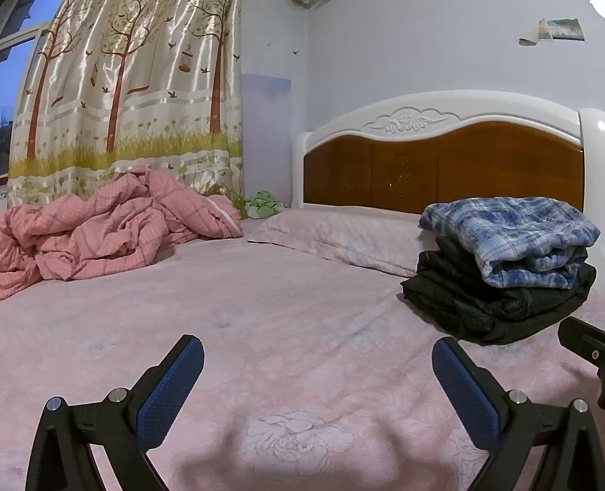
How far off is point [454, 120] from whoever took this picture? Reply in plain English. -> Somewhere near 70.6 centimeters.
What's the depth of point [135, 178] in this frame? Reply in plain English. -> Estimated at 76.2 centimeters.
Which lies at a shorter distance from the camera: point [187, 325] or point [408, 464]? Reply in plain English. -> Point [408, 464] sits closer.
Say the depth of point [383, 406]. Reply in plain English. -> About 18.8 centimeters.
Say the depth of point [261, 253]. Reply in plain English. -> Maybe 70.0 centimeters.
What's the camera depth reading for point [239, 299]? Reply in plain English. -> 42.5 centimeters from the camera.
